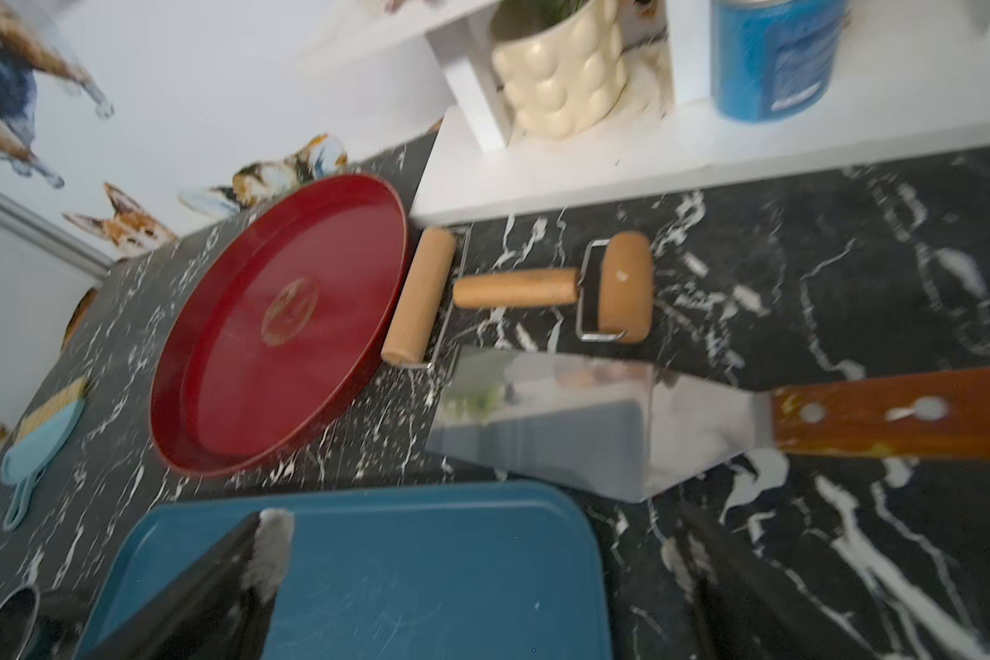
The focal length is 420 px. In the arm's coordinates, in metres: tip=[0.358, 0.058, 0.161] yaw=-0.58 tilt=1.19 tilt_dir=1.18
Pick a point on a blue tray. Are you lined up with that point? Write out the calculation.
Blue tray: at (452, 571)
Going straight down, the gripper lands at: (604, 596)
Offset right in the image: about -0.079 m
Offset up in the image: about 0.014 m
Image right, in the arm's axes = (cos(yaw), sin(yaw)) = (cos(-0.58), sin(-0.58)) = (0.836, -0.548)
Image up, in the arm's axes = (-sin(yaw), cos(yaw)) = (0.548, 0.836)
Move = offset right * image right + offset up * image up = -0.079 * (0.836, -0.548) + 0.014 * (0.548, 0.836) = (-0.058, 0.055) m
Target = tip + move = (0.358, 0.058) + (-0.058, 0.055) = (0.300, 0.113) m
Length of the move = sqrt((-0.058)^2 + 0.055^2) = 0.080 m
Lined up (within 0.02 m)? 0.080 >= 0.02, so no
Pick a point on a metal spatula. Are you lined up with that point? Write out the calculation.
Metal spatula: at (605, 426)
Going straight down, the gripper lands at: (604, 596)
Offset right in the image: about 0.013 m
Offset up in the image: about 0.075 m
Image right, in the arm's axes = (cos(yaw), sin(yaw)) = (cos(-0.58), sin(-0.58)) = (0.836, -0.548)
Image up, in the arm's axes = (-sin(yaw), cos(yaw)) = (0.548, 0.836)
Move = offset right * image right + offset up * image up = 0.013 * (0.836, -0.548) + 0.075 * (0.548, 0.836) = (0.052, 0.056) m
Target = tip + move = (0.358, 0.058) + (0.052, 0.056) = (0.410, 0.114) m
Length of the move = sqrt(0.052^2 + 0.056^2) = 0.076 m
Lined up (within 0.02 m)? 0.076 >= 0.02, so no
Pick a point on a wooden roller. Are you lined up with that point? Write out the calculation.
Wooden roller: at (415, 312)
Going straight down, the gripper lands at: (604, 596)
Offset right in the image: about -0.106 m
Offset up in the image: about 0.167 m
Image right, in the arm's axes = (cos(yaw), sin(yaw)) = (cos(-0.58), sin(-0.58)) = (0.836, -0.548)
Image up, in the arm's axes = (-sin(yaw), cos(yaw)) = (0.548, 0.836)
Move = offset right * image right + offset up * image up = -0.106 * (0.836, -0.548) + 0.167 * (0.548, 0.836) = (0.003, 0.198) m
Target = tip + move = (0.358, 0.058) + (0.003, 0.198) = (0.361, 0.256) m
Length of the move = sqrt(0.003^2 + 0.198^2) = 0.198 m
Lined up (within 0.02 m)? 0.198 >= 0.02, so no
